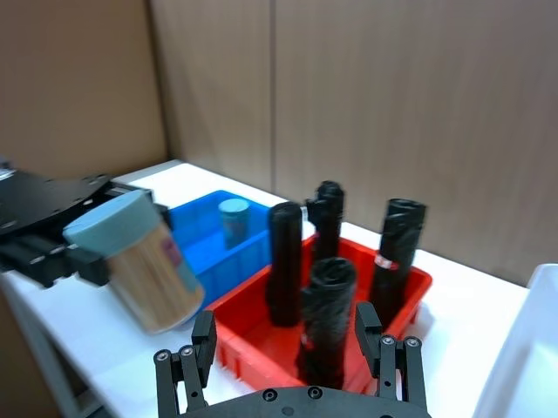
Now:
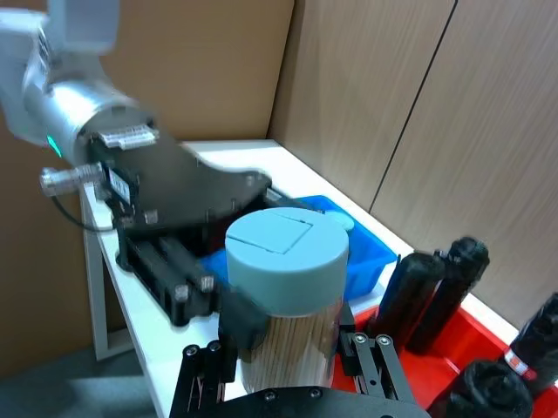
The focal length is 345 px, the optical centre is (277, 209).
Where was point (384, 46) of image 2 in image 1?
[233, 49]
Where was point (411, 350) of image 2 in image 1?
hidden
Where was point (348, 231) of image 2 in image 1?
[242, 211]
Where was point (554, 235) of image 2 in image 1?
[403, 160]
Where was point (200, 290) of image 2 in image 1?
[51, 254]
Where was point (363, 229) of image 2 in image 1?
[259, 206]
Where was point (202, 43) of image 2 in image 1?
[72, 90]
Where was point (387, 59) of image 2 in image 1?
[240, 59]
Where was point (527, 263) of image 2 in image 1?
[395, 189]
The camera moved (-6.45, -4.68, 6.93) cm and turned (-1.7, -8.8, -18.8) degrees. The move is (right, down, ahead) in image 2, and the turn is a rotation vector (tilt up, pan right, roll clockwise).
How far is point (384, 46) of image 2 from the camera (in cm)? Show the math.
In image 1: (233, 49)
Lens distortion: small
Without the rotation = (233, 49) rotated by (1.7, 8.8, 18.8) degrees = (342, 39)
Shift in x = 342 - 384 = -42 px
Pixels from centre = 342 - 277 = 65 px
Depth = (focal length * move right - pixels from centre * move ahead) / shift = (345 * (-6.45) - 65 * 6.93) / (-42) = (-2225.25 - 450.45) / (-42) = -2675.7 / (-42) = 63.7 cm
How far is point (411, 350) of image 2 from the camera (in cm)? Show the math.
In image 1: hidden, so can't triangulate
Depth ~ 42.3 cm
